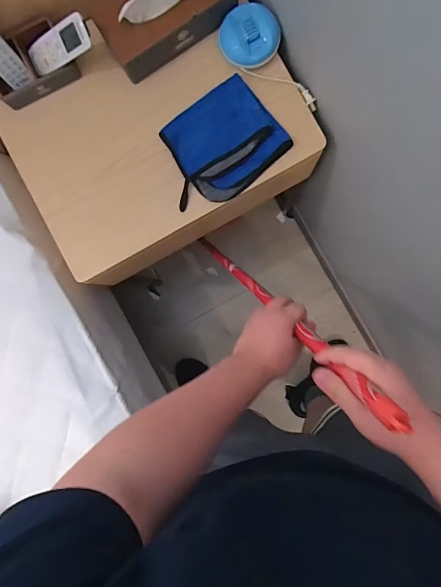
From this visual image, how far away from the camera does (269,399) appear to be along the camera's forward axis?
4.405 ft

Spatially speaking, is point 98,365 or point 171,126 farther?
point 98,365

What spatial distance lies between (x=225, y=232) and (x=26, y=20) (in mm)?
759

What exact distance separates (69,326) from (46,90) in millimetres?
474

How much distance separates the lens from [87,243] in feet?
2.46

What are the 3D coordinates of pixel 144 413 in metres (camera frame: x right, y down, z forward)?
(-0.078, 0.124, 0.389)

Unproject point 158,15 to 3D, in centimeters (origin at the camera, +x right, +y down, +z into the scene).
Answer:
(-11.1, -50.1, 67.9)

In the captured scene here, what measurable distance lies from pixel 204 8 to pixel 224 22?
1.92 inches

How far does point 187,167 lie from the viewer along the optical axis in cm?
71.3

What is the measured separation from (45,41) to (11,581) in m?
0.80

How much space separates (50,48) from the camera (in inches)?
26.90

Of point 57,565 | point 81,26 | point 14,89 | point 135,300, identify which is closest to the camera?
point 57,565

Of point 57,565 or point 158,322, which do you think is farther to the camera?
point 158,322

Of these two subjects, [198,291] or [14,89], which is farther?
[198,291]

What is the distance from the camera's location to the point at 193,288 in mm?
1370

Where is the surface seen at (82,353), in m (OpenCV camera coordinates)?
(-0.295, 0.130, 0.811)

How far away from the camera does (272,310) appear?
53.0 centimetres

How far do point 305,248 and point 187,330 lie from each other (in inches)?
20.35

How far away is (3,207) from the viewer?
0.82 meters

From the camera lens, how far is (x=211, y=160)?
0.71m

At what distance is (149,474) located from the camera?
345 mm

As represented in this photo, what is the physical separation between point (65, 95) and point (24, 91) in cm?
7.6

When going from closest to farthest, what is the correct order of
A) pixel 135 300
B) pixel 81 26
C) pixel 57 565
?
1. pixel 57 565
2. pixel 81 26
3. pixel 135 300
